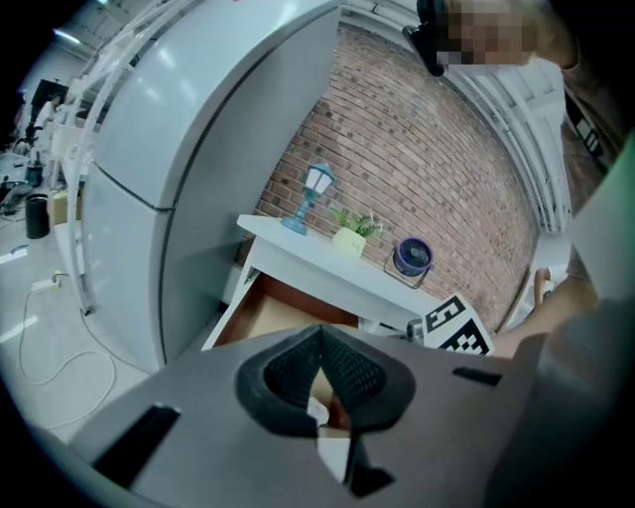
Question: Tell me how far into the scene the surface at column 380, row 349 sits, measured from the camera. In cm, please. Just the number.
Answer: 6.5

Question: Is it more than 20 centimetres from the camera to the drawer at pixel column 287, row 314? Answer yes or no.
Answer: yes

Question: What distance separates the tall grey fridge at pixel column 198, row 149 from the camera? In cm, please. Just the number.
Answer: 21.8

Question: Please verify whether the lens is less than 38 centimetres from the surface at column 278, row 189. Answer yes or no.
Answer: no

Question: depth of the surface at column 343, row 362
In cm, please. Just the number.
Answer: 7.4

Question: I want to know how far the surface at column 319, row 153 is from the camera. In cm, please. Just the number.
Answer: 71.7

